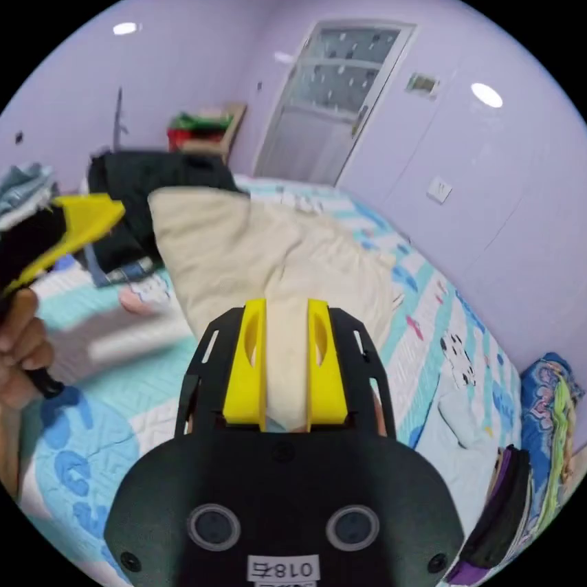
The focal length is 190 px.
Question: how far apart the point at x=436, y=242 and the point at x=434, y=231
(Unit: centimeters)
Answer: 6.1cm.

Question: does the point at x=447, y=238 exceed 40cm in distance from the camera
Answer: Yep.

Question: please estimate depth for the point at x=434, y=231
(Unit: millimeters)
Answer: 825mm.

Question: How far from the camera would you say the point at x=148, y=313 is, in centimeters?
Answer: 22.5cm.

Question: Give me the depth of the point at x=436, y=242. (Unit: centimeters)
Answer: 83.4cm.

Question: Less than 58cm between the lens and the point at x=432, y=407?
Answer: Yep.

